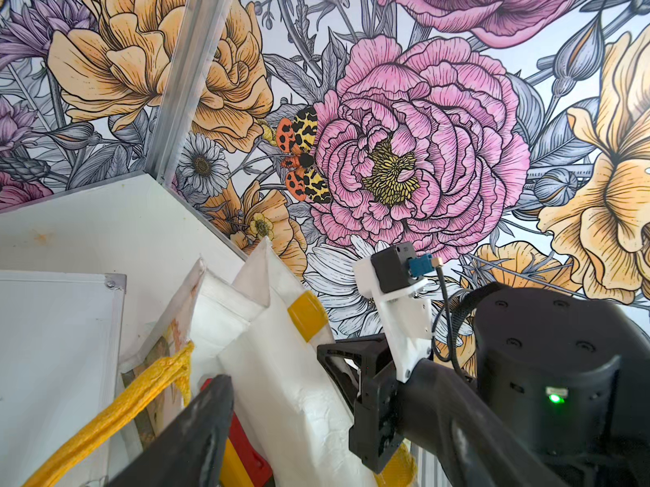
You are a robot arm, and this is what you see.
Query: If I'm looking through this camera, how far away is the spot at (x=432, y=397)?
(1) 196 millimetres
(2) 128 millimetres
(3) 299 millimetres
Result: 1
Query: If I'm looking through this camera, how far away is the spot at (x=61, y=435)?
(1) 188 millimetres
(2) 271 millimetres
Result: 1
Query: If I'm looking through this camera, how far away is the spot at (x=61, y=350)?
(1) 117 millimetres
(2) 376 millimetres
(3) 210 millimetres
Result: 3
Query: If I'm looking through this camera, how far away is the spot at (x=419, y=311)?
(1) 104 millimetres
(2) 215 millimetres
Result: 2
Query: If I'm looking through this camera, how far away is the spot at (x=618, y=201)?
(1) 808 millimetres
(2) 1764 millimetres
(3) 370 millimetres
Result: 3
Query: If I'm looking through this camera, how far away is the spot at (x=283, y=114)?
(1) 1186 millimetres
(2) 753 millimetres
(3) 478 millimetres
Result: 3
